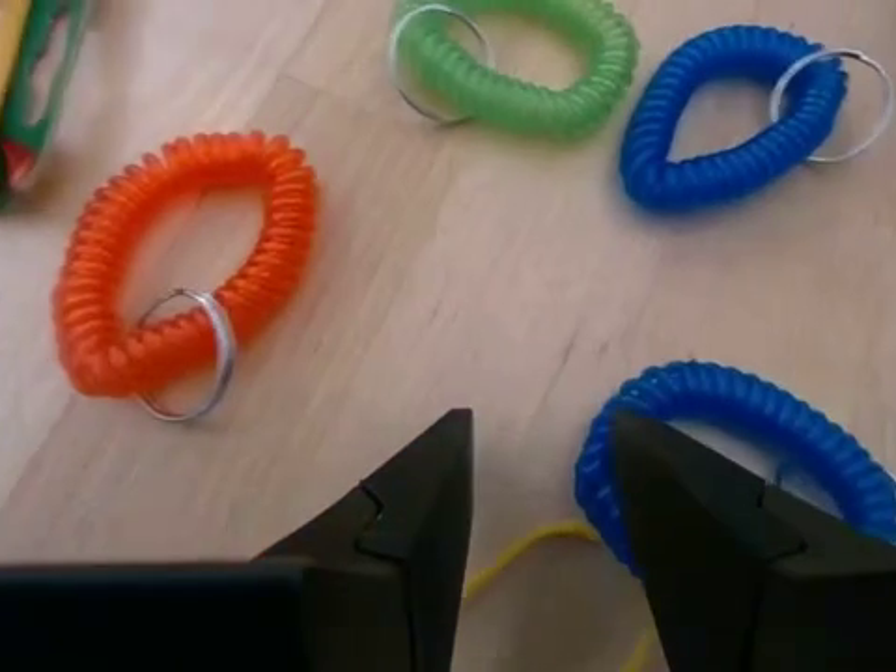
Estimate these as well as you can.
Suppose the image is cut down the middle and the two halves trade places. Would the blue coil at pixel 740,53 then sit in the right-hand half? no
Would cropping away the left half of this picture keep the blue coil at pixel 740,53 in view? yes
Rotate the picture 270 degrees clockwise. Does the orange coil at pixel 120,363 end up below or above the green coil at pixel 527,109? below
If you cut the photo vertically between the green coil at pixel 527,109 and the orange coil at pixel 120,363, would the orange coil at pixel 120,363 be on the left-hand piece? yes
